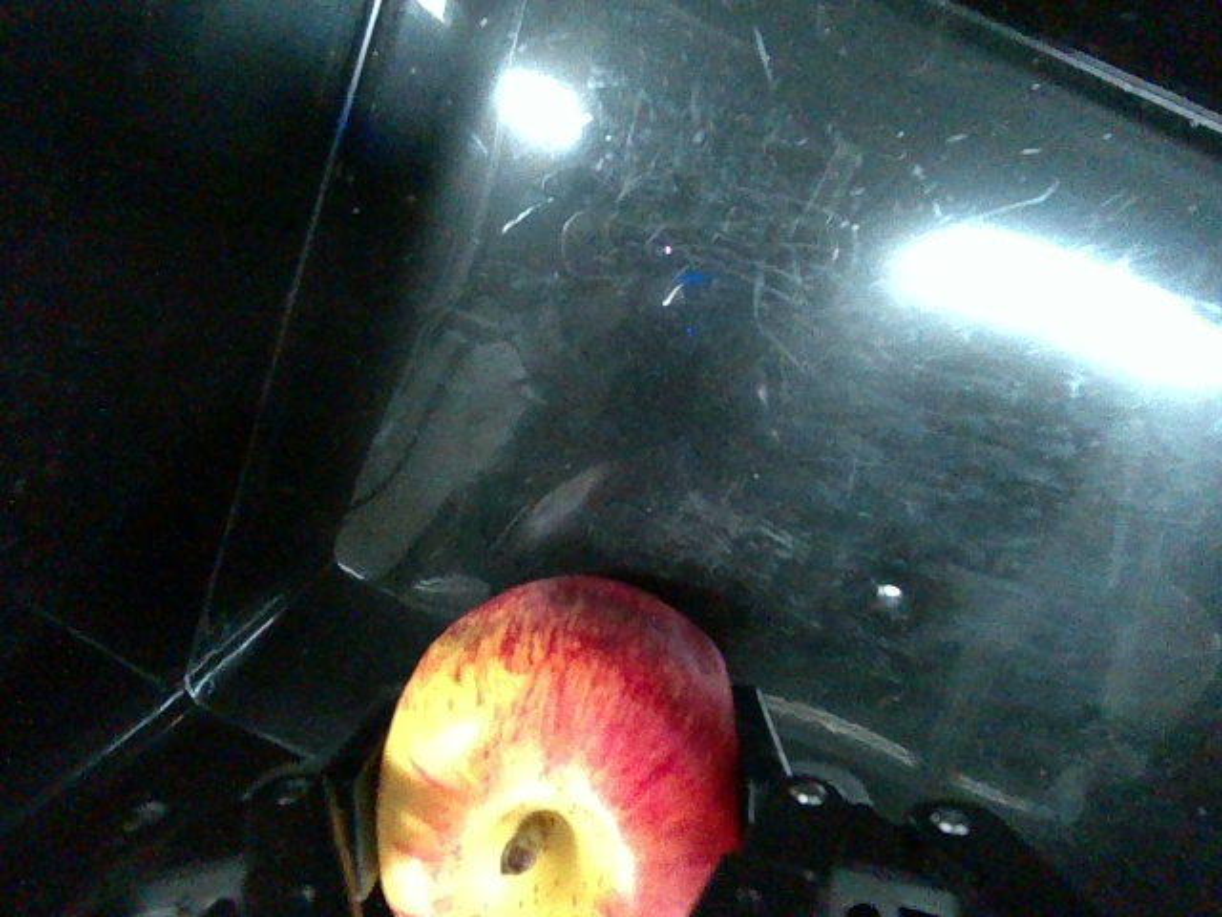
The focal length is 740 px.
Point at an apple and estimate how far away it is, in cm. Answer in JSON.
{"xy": [558, 782], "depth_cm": 11.9}
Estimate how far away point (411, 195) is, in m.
0.156
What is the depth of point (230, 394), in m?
0.162
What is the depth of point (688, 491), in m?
0.164
